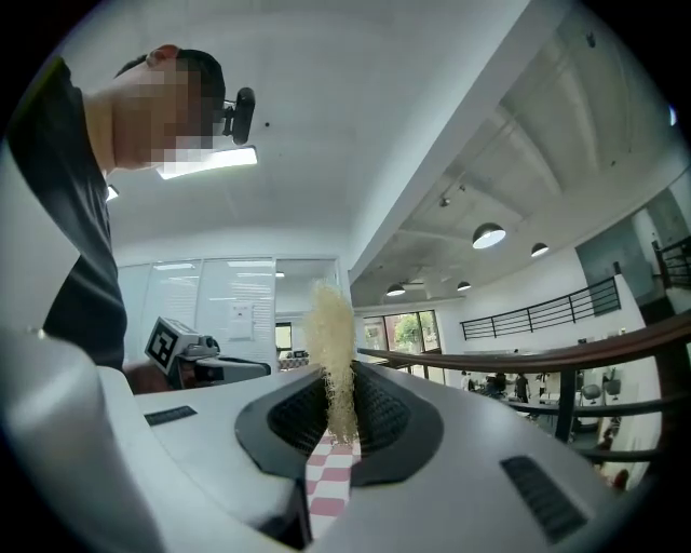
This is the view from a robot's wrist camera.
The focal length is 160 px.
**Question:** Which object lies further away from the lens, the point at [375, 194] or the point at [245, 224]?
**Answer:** point at [245, 224]

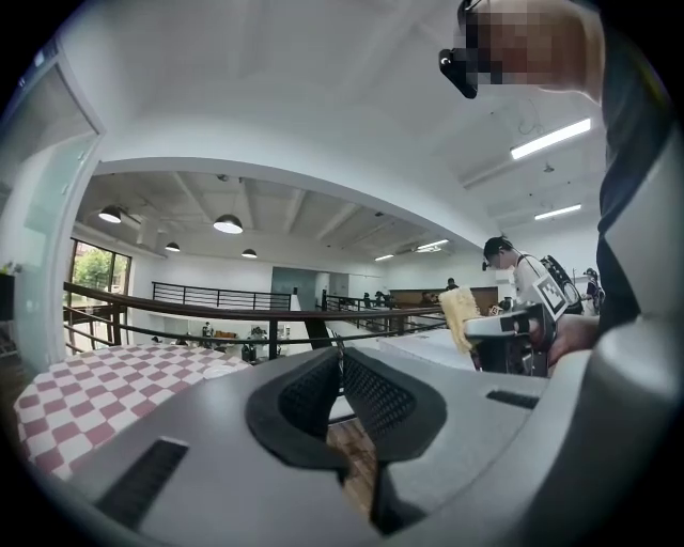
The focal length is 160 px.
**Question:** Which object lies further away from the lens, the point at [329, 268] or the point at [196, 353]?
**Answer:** point at [329, 268]

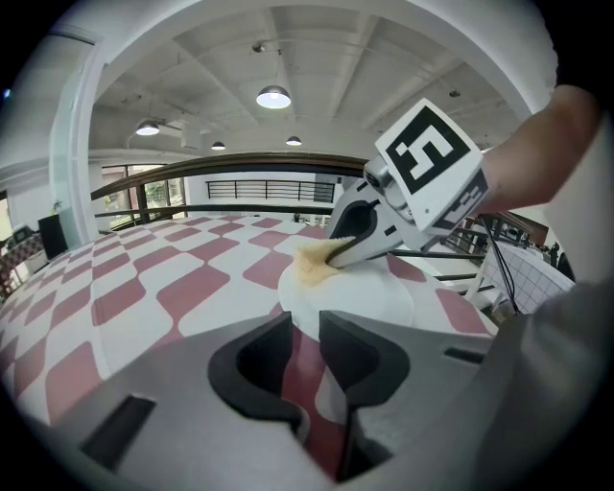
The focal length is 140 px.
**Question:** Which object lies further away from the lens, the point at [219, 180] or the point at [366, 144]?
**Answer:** point at [219, 180]

